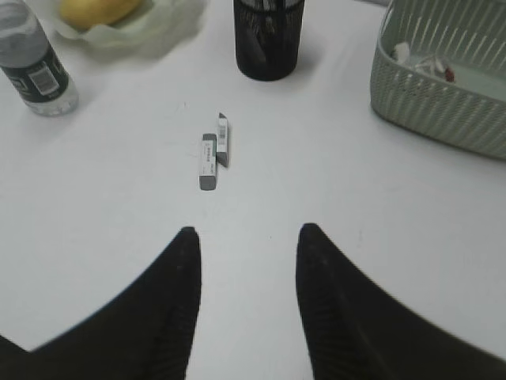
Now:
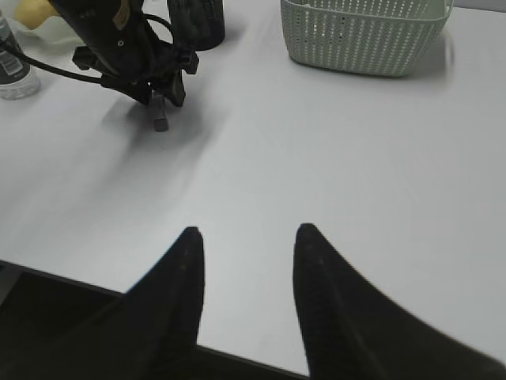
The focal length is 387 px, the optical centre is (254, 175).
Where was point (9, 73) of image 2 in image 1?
[42, 93]
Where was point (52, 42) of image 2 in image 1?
[101, 45]
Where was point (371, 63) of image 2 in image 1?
[476, 141]
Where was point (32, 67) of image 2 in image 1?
[71, 79]
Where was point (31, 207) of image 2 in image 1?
[51, 270]
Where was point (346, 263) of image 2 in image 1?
on the gripper
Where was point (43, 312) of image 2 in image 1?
hidden
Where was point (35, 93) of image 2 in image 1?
[72, 111]
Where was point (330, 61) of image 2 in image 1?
[423, 127]
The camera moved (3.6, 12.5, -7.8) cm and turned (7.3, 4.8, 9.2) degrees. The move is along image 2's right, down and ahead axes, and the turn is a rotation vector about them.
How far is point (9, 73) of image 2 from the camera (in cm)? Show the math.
In image 1: (42, 93)
Lens distortion: small
Corrected for the turn = (42, 93) rotated by (-7.3, -4.8, -9.2) degrees = (-6, 179)
Shift in y = 179 - 73 = 106 px
Pixels from centre = 179 - 175 = 4 px
Depth = (focal length × move down - pixels from centre × move ahead) / shift = (387 × 12.5 - 4 × (-7.8)) / 106 = (4837.5 - (-31.2)) / 106 = 4868.7 / 106 = 45.9 cm
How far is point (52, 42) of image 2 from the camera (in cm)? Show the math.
In image 1: (101, 45)
Lens distortion: small
Corrected for the turn = (101, 45) rotated by (-7.3, -4.8, -9.2) degrees = (52, 122)
Shift in y = 122 - 42 = 80 px
Pixels from centre = 122 - 175 = -53 px
Depth = (focal length × move down - pixels from centre × move ahead) / shift = (387 × 12.5 - (-53) × (-7.8)) / 80 = (4837.5 - 413.4) / 80 = 4424.1 / 80 = 55.3 cm
